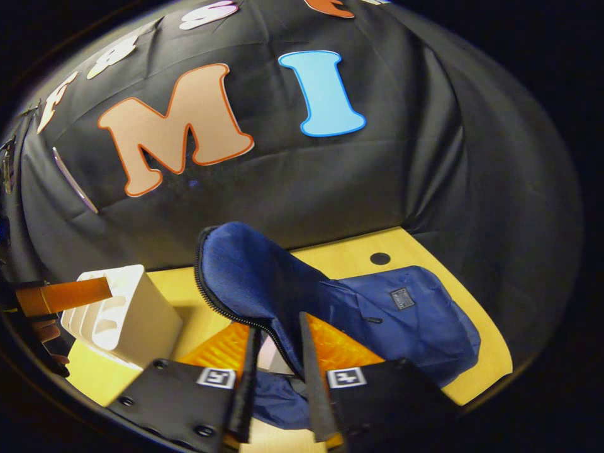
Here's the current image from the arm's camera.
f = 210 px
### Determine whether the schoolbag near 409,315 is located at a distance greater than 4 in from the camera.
Yes.

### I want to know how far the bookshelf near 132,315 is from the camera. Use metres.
0.225

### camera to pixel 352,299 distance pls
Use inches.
12.7

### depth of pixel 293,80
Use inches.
14.4

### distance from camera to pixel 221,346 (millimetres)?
82

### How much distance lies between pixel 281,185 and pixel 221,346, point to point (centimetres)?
43.8

